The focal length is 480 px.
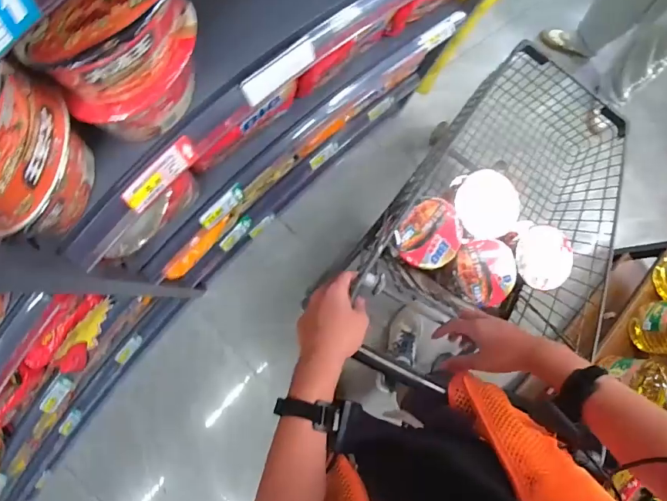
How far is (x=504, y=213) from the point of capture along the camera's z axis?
967mm

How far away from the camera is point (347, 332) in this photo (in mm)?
564

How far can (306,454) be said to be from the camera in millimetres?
488

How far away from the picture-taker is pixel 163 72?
38.4 cm

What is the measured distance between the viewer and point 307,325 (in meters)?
0.576

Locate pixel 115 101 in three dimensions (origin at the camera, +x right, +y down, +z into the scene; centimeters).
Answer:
(-20.2, -12.8, 37.8)

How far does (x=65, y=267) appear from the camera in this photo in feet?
1.523

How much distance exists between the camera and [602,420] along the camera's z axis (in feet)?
1.433

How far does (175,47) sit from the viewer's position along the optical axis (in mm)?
383

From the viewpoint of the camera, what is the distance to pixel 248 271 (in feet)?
4.529
